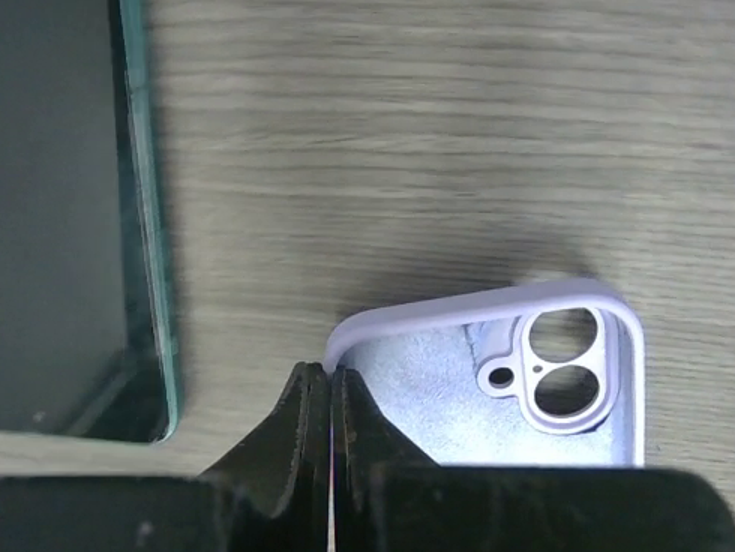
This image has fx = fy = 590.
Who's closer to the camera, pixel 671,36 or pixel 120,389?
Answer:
Pixel 671,36.
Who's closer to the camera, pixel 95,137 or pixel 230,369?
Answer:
Pixel 95,137.
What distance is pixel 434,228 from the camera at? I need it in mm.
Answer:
149 millimetres.
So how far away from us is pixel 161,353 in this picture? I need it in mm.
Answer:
159 millimetres.
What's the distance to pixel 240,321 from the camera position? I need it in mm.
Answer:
163 millimetres.
